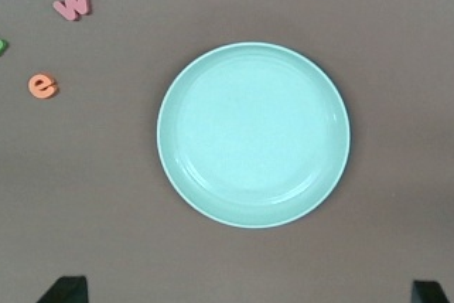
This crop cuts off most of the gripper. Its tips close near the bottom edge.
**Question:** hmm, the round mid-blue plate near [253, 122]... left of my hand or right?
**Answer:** left

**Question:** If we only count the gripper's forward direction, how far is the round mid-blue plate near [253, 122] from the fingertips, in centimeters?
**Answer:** 41.5

